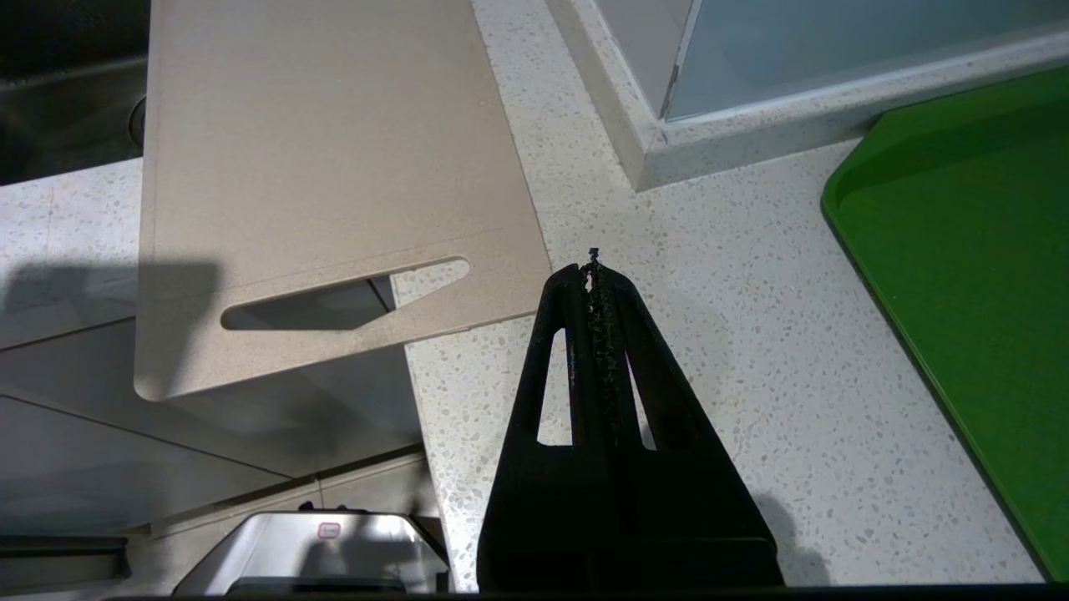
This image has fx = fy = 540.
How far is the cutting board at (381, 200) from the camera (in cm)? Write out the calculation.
Real span ≈ 24.1 cm
Edges: (142, 200), (531, 200)
Span in pixels = 531 - 142 = 389 px
Depth = focal length × real span / span in pixels = 540 × 24.1 / 389 = 33.5 cm
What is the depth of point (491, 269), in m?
0.32
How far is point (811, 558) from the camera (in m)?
0.26
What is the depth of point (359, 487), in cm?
107.3
